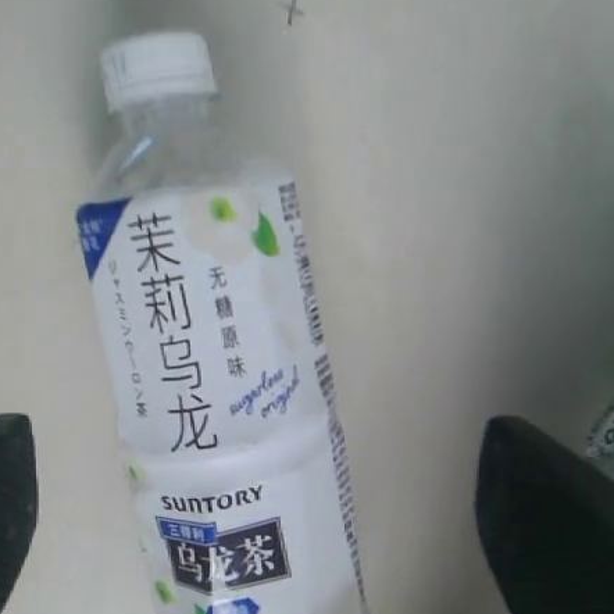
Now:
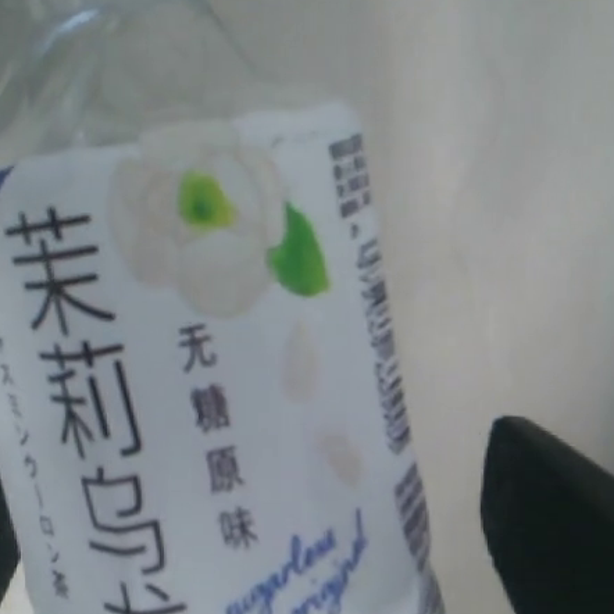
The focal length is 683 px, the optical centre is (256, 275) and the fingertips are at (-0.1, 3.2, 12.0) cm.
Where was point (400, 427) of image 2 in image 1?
[317, 332]
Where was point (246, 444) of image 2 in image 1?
[240, 325]
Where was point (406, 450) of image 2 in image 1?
[321, 345]
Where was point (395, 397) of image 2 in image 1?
[314, 316]
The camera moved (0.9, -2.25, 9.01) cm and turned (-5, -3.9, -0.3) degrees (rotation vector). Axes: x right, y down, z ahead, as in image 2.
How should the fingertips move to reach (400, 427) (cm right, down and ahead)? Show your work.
Match in image 1: (317, 332)
Lens distortion: small
Without the rotation = (317, 332) rotated by (5, 3.9, 0.3) degrees = (364, 273)
Shift in y = 273 − 427 = -154 px
Pixels from centre = 273 − 275 = -2 px
Depth = (focal length × move down − pixels from centre × move ahead) / shift = (683 × (-2.25) − (-2) × 9.01) / (-154) = (-1536.75 − (-18.02)) / (-154) = -1518.73 / (-154) = 9.9 cm
Right of the camera = (x − centre x) × depth / focal length = (400 − 256) × 9.9 / 683 = 2.1 cm
Down from the camera = (y − centre y) × depth / focal length = (427 − 275) × 9.9 / 683 = 2.2 cm
Offset = (right, down, depth) − fingertips = (2.1, 2.2, 9.9) − (-0.1, 3.2, 12.0) = (2.2, -1.0, -2.1) cm
Would the fingertips close on that exact spot? maybe
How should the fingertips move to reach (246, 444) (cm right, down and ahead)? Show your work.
Match in image 1: (240, 325)
Lens distortion: small
Without the rotation = (240, 325) rotated by (5, 3.9, 0.3) degrees = (286, 265)
Shift in y = 265 − 444 = -179 px
Pixels from centre = 265 − 275 = -10 px
Depth = (focal length × move down − pixels from centre × move ahead) / shift = (683 × (-2.25) − (-10) × 9.01) / (-179) = (-1536.75 − (-90.1)) / (-179) = -1446.65 / (-179) = 8.1 cm
Right of the camera = (x − centre x) × depth / focal length = (246 − 256) × 8.1 / 683 = -0.1 cm
Down from the camera = (y − centre y) × depth / focal length = (444 − 275) × 8.1 / 683 = 2.0 cm
Offset = (right, down, depth) − fingertips = (-0.1, 2.0, 8.1) − (-0.1, 3.2, 12.0) = (0.0, -1.2, -3.9) cm
Would the fingertips close on that exact spot? no
